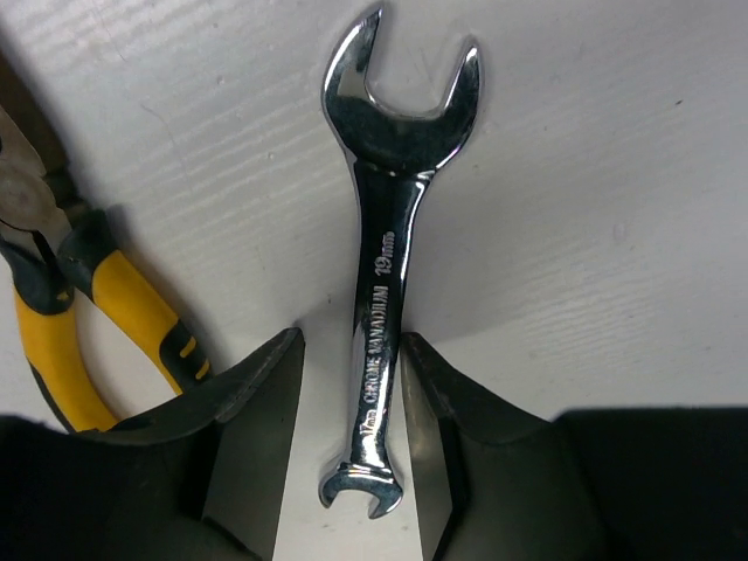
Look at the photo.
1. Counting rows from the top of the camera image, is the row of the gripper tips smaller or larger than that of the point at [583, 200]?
Larger
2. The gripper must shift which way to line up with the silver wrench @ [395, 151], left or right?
Right
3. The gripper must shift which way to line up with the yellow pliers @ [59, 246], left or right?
Left
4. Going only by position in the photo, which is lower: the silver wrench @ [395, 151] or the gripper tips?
The gripper tips
